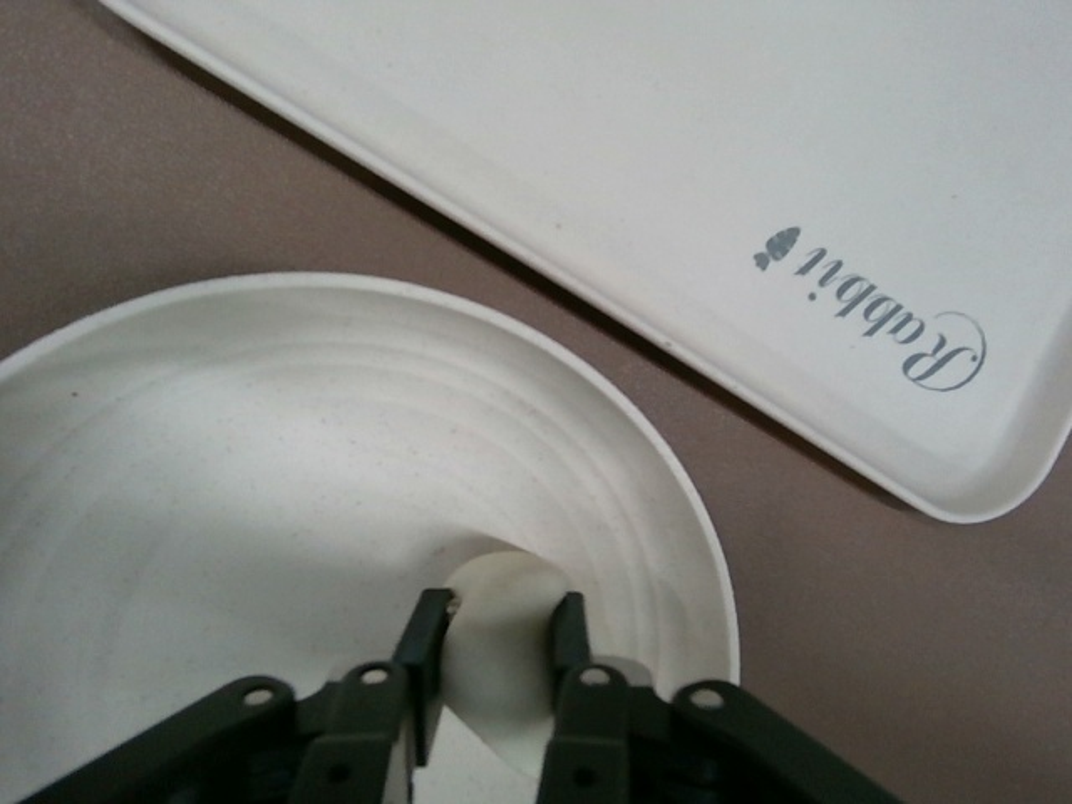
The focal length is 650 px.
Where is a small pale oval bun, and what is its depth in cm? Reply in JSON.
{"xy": [496, 662], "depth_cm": 13.5}
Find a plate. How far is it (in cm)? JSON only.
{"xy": [247, 461], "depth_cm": 14.9}
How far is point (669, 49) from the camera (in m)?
0.167
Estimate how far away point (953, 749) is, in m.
0.212
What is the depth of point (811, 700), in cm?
19.7
